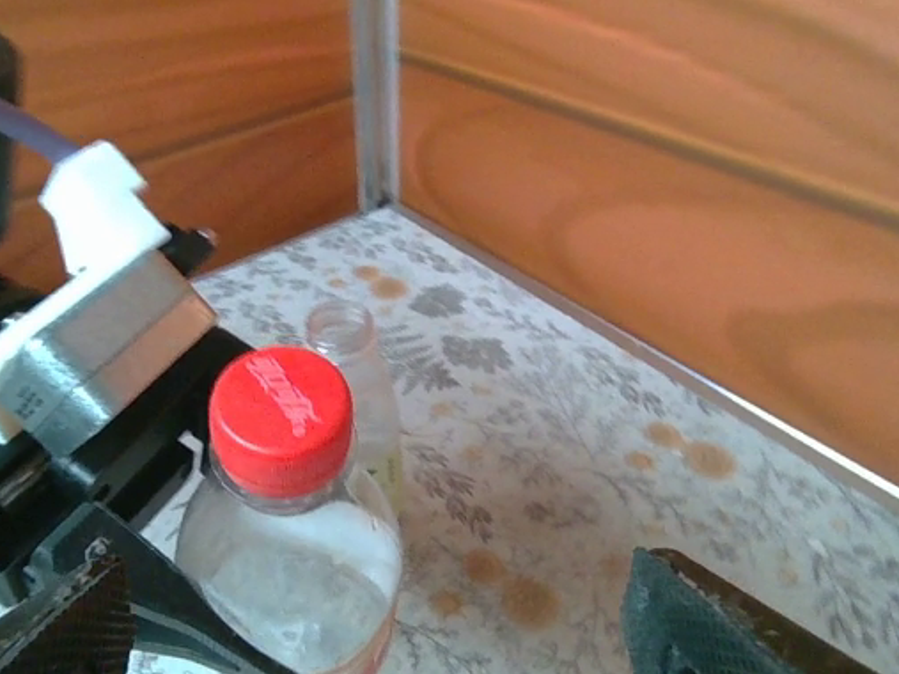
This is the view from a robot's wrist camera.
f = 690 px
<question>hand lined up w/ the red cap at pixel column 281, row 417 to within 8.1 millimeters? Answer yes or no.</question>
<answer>no</answer>
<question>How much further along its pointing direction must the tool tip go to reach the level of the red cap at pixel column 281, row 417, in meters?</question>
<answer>Estimated 0.045 meters.</answer>
